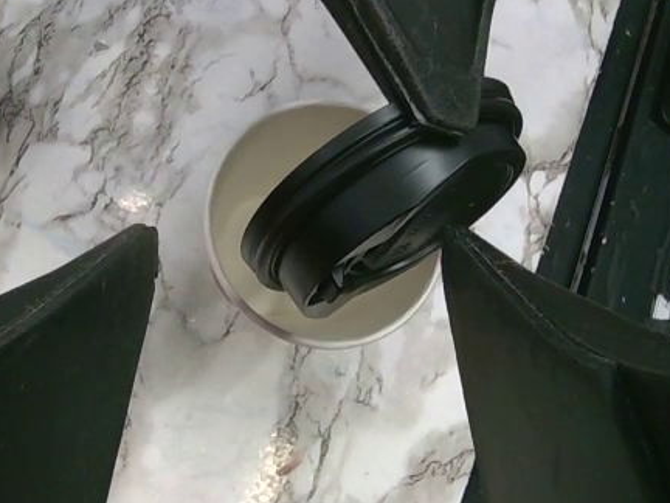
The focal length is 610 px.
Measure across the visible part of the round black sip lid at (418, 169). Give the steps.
True size: about 7.9 cm
Endpoints: (262, 282), (512, 103)
Size in the image = sqrt((512 - 262)^2 + (282 - 103)^2) = 307 px
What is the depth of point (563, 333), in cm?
8.3
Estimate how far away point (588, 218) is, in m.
0.384
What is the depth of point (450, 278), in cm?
14.1
